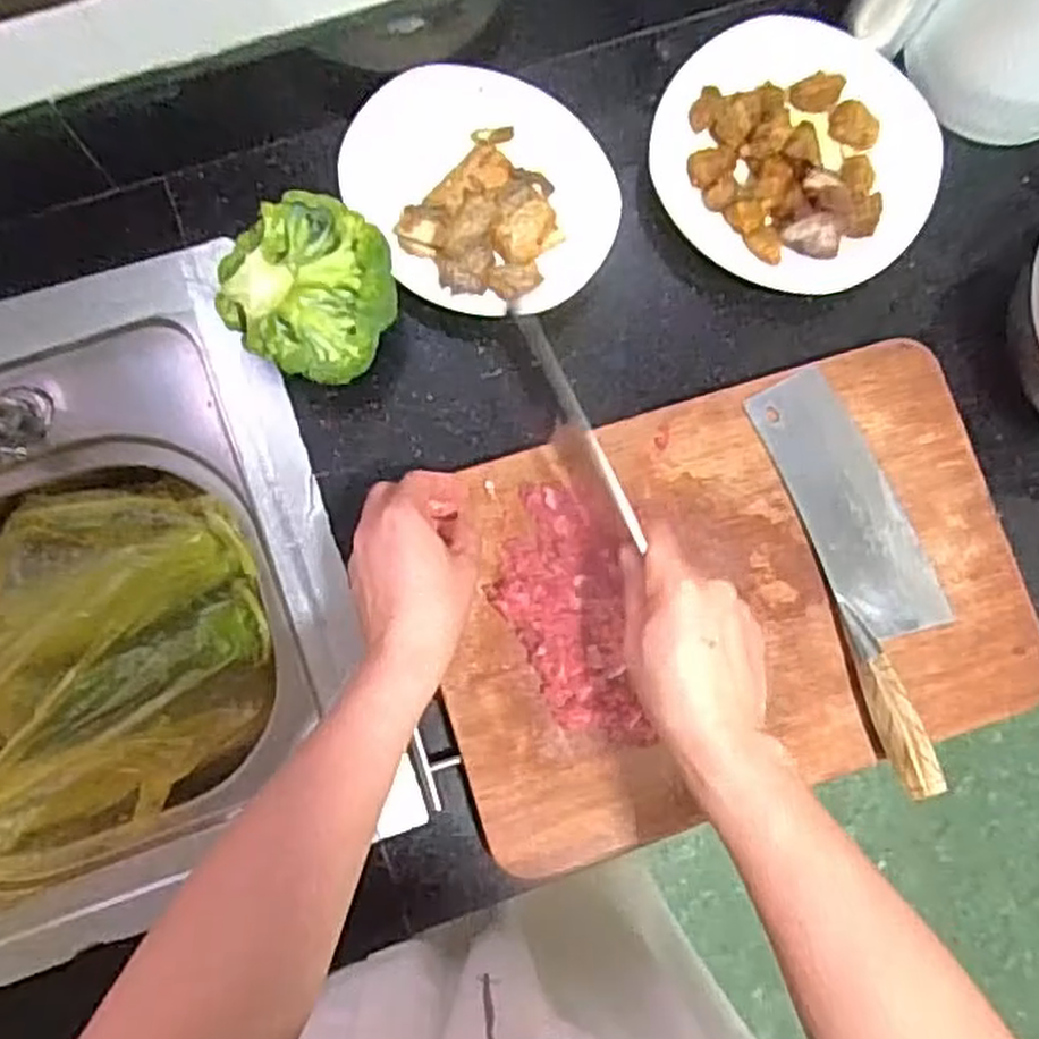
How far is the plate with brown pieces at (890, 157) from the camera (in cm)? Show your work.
Endpoints: (648, 155), (943, 155)
True size: about 21.1 cm
Size in pixels = 943 - 648 = 295 px
Focal length: about 900 px
Depth = focal length * true size / size in pixels = 900 * 21.1 / 295 = 64.4 cm
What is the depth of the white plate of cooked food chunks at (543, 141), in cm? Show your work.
Endpoints: (338, 190), (621, 192)
True size: about 19.9 cm
Size in pixels = sqrt((621 - 338)^2 + (192 - 190)^2) = 283 px
Depth = focal length * true size / size in pixels = 900 * 19.9 / 283 = 63.3 cm
